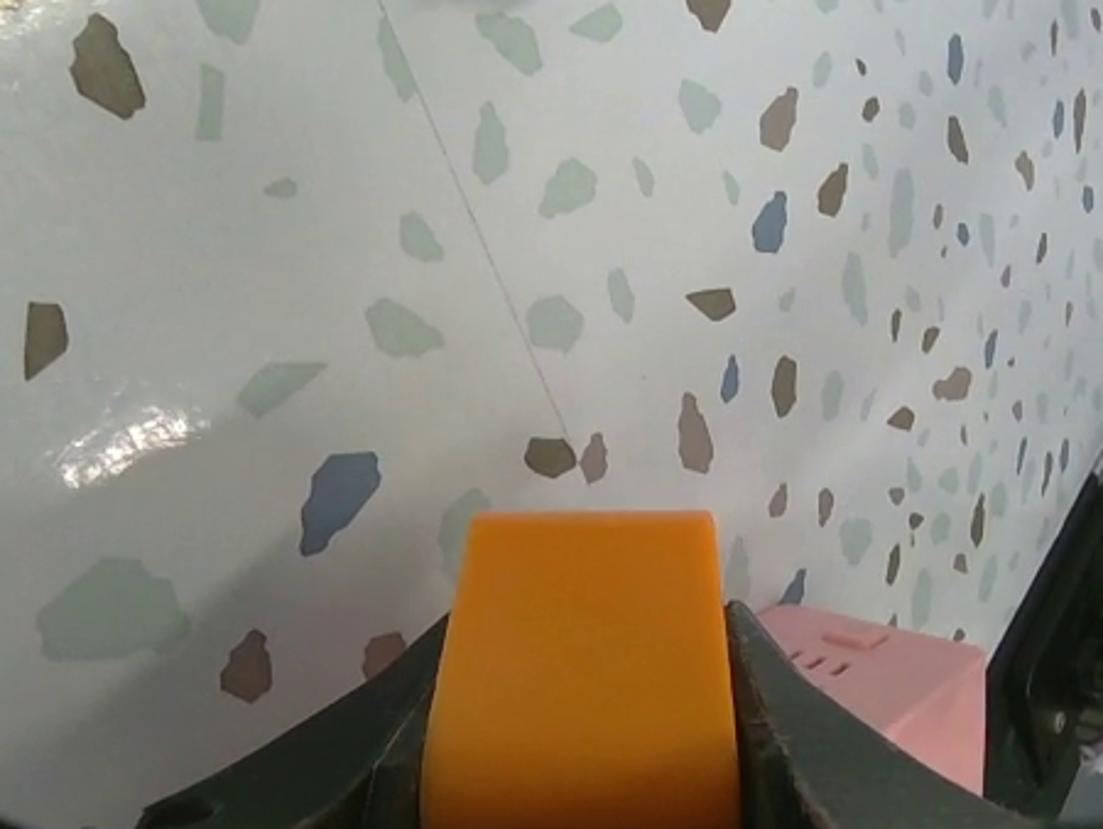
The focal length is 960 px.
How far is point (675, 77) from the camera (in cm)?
21.1
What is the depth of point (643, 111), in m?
0.204
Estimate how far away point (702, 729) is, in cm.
9.3
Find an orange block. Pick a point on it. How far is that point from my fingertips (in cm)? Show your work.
Where the fingertips would meet: pixel (604, 615), depth: about 14.8 cm
Orange block: pixel (579, 744), depth: about 9.2 cm
Ahead = object depth - fingertip depth = 9.2 - 14.8 = -5.6 cm
Right of the fingertips: about 0.1 cm
Down from the fingertips: about 0.3 cm
Distance = sqrt(ahead^2 + right^2 + down^2) = sqrt((-5.6)^2 + 0.1^2 + 0.3^2) = 5.6 cm
